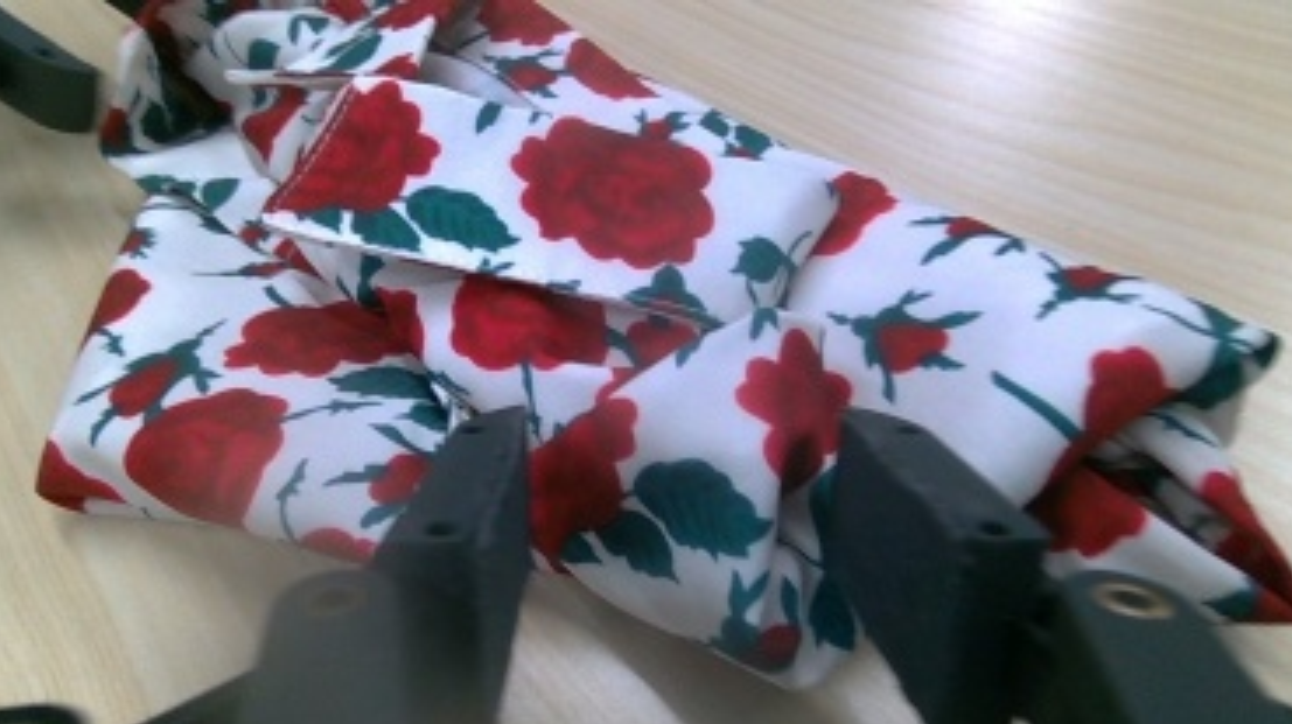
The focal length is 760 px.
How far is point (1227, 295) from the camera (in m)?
0.16
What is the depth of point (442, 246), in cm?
13.9
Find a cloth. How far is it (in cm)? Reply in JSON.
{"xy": [463, 229], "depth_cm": 14.1}
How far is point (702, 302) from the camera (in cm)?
13.0
